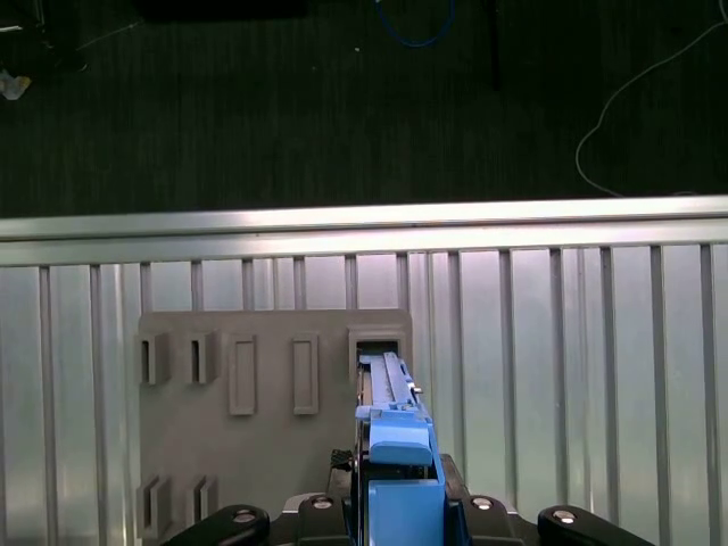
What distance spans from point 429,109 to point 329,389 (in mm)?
1008

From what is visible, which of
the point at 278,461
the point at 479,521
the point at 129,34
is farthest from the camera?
the point at 129,34

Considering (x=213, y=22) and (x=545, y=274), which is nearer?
(x=545, y=274)

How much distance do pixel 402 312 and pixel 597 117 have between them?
1124 mm

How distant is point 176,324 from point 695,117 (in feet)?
4.632

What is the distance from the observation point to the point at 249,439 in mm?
337

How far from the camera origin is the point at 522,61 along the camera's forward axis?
1.179 meters

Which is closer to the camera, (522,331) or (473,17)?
(522,331)

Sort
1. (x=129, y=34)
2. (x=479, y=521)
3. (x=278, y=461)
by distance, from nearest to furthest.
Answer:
(x=479, y=521) < (x=278, y=461) < (x=129, y=34)

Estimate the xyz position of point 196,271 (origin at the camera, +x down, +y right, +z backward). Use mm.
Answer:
(-6, -130, -346)

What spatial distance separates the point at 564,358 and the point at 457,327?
88 mm

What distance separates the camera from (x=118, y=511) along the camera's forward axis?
0.346 meters

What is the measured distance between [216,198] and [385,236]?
36.72 inches

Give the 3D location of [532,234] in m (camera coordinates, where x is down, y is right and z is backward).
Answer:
(-0.034, 0.131, -0.350)

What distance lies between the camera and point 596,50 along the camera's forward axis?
1.184m

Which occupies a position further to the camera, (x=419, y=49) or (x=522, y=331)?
(x=419, y=49)

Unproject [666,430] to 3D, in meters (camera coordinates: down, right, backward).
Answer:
(0.120, 0.238, -0.352)

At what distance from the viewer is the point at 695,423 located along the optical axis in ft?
1.155

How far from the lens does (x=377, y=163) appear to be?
1.174 meters

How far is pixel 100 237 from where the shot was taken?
0.345m

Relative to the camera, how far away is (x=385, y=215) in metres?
0.347

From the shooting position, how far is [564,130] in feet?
3.873

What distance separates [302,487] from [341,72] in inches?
42.83
